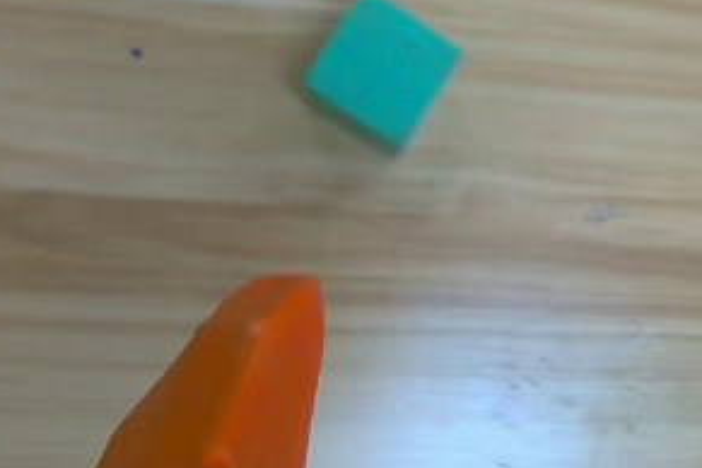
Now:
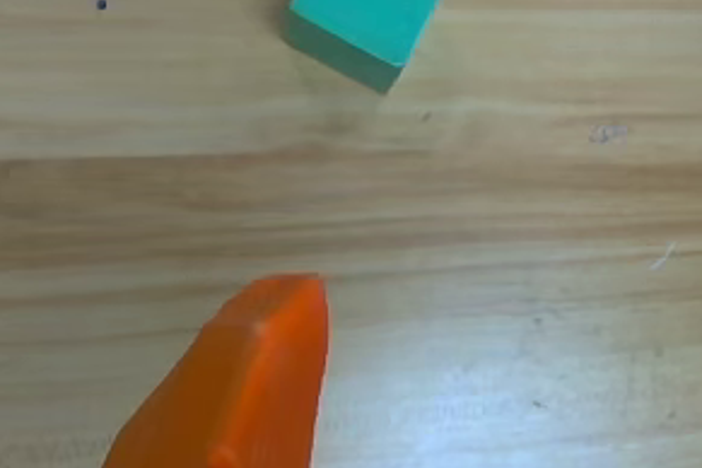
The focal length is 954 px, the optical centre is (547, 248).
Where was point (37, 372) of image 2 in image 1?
[42, 389]
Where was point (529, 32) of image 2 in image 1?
[538, 110]
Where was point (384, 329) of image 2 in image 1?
[367, 381]
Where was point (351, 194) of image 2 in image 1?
[349, 251]
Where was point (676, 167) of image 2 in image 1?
[667, 252]
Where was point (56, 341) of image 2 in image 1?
[62, 362]
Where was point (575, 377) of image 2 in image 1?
[544, 444]
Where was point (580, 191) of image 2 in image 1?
[570, 267]
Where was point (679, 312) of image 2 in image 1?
[653, 392]
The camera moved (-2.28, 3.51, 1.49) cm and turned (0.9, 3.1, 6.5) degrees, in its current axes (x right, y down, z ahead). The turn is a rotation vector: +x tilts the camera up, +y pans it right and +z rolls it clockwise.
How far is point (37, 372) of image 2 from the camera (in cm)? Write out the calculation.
Match in image 1: (42, 389)
Lens distortion: small
Corrected for the turn = (42, 389) rotated by (-0.9, -3.1, -6.5) degrees = (-7, 470)
Shift in y = 470 - 372 = 98 px
Pixels from centre = 470 - 248 = 222 px
Depth = (focal length * move down - pixels from centre * move ahead) / shift = (954 * 3.51 - 222 * 1.49) / 98 = (3348.54 - 330.78) / 98 = 3017.76 / 98 = 30.8 cm
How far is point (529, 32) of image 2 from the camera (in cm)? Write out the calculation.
Match in image 1: (538, 110)
Lens distortion: small
Corrected for the turn = (538, 110) rotated by (-0.9, -3.1, -6.5) degrees = (472, 130)
Shift in y = 130 - 32 = 98 px
Pixels from centre = 130 - 248 = -118 px
Depth = (focal length * move down - pixels from centre * move ahead) / shift = (954 * 3.51 - (-118) * 1.49) / 98 = (3348.54 - (-175.82)) / 98 = 3524.36 / 98 = 36.0 cm
